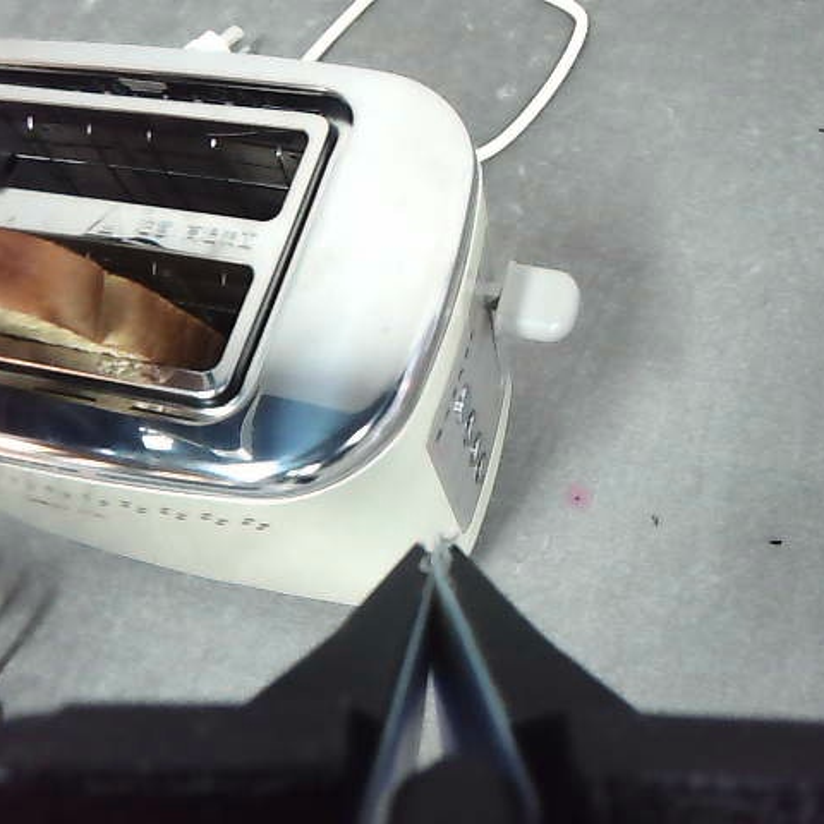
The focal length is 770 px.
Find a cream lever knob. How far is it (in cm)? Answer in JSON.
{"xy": [538, 301], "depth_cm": 27.2}
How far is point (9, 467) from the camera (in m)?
0.229
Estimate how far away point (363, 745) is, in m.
0.065
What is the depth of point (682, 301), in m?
0.416
